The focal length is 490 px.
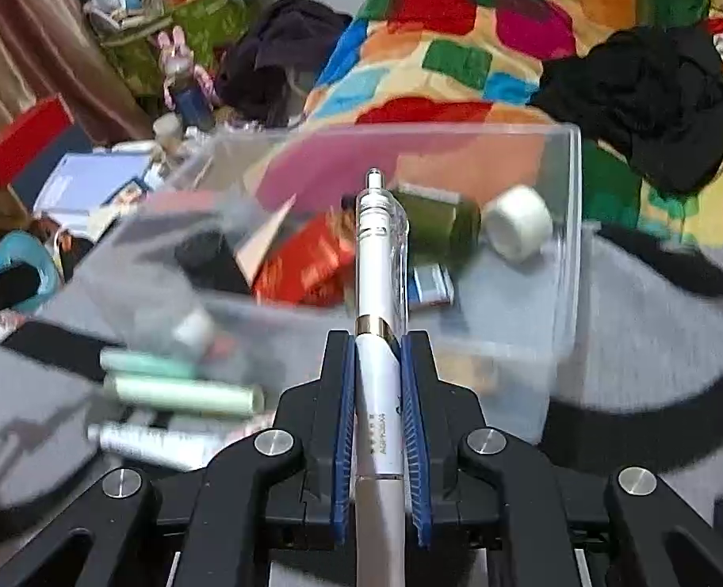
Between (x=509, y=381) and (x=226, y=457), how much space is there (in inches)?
4.90

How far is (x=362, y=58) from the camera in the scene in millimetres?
744

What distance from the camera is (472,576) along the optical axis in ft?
0.551

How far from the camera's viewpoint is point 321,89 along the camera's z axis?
813 millimetres

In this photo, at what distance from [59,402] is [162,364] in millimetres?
97

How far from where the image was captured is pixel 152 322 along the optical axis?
0.247m

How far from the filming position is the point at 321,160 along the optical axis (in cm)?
32.5

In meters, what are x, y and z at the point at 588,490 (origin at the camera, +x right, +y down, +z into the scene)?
(0.038, 0.035, 0.072)

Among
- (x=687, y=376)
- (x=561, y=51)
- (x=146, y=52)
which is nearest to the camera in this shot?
(x=687, y=376)

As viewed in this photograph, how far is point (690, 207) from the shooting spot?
0.448 meters

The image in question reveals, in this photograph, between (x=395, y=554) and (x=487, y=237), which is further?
(x=487, y=237)

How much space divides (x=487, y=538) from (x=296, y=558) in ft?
0.474

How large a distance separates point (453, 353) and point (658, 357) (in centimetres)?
12.2

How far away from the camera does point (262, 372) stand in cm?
23.8

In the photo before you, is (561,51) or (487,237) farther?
(561,51)

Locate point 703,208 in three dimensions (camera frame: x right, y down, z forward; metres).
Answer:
(0.371, -0.079, 0.432)

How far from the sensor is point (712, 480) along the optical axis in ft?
0.529

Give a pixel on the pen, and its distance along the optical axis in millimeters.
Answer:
[380,375], 114 millimeters
